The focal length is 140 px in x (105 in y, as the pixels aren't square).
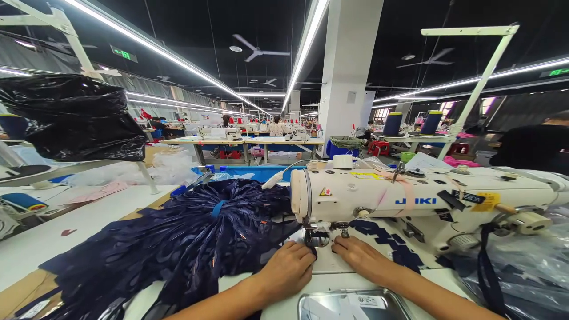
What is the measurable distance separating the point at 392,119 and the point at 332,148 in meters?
2.33

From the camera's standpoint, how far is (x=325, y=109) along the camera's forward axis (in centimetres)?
260.4

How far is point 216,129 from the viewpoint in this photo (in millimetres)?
2050

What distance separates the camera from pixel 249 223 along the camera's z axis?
0.33 meters

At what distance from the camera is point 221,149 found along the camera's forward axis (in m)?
3.40

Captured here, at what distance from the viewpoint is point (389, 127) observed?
0.53 metres

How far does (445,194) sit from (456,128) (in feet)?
1.73

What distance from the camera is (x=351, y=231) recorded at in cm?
38.2

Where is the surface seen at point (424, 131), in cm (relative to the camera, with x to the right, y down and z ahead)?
(51.1, -14.6, 53.9)

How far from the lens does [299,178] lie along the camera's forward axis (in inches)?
9.69

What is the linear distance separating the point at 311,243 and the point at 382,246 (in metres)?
0.17

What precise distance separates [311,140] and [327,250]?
74.56 inches

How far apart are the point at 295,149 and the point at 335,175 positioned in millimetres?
2161

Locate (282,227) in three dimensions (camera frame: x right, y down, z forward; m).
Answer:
(-0.025, 0.248, 0.394)

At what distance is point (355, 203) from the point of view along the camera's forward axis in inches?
9.13

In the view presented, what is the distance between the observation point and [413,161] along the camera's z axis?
0.69 m

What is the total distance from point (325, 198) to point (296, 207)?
5.5 cm

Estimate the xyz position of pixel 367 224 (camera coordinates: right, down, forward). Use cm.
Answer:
(21.8, 24.6, 40.5)
